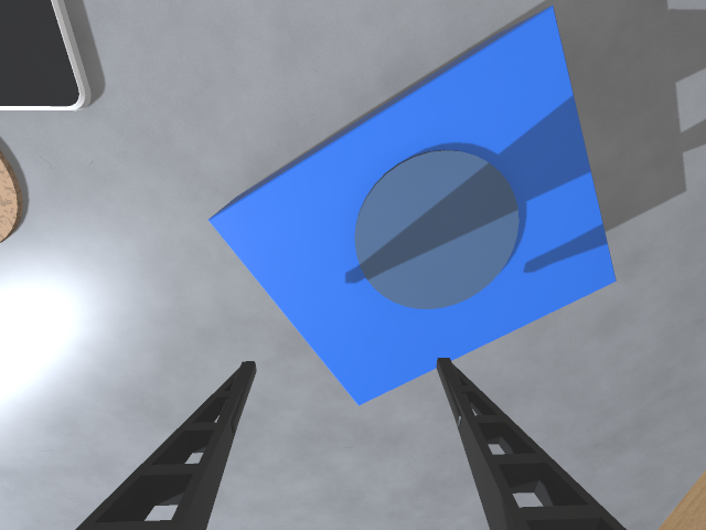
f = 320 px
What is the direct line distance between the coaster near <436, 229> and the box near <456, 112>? The estimated distance from the box near <456, 112> to the coaster near <436, 229> is 0.06 m.
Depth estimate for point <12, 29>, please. Point <12, 29> sits 0.17 m from the camera.
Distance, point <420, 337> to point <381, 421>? Going straight from point <420, 337> to point <381, 421> covers 0.15 m.
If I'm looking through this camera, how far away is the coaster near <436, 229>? Relative to the camera, the coaster near <436, 229> sits at a depth of 0.17 m.
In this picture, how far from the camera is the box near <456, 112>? The depth of the box near <456, 112> is 0.15 m.
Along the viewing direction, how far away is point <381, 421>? In camera coordinates, point <381, 421> has a depth of 0.31 m.
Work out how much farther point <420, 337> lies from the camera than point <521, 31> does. Point <420, 337> is more remote from the camera than point <521, 31> by 0.06 m.
